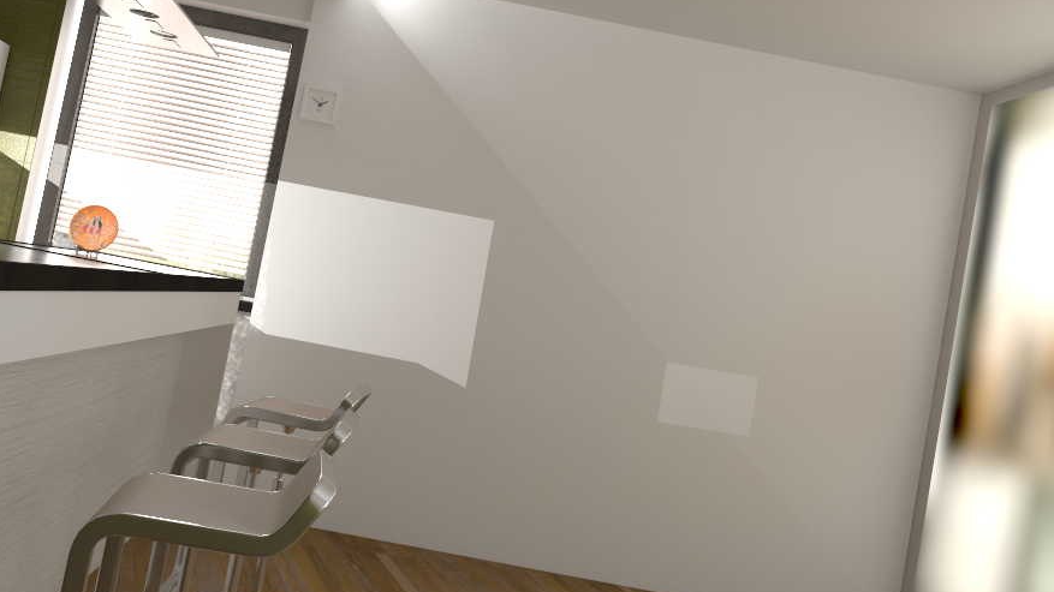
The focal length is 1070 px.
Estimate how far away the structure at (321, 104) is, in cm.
531.5
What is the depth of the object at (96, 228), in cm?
408.1
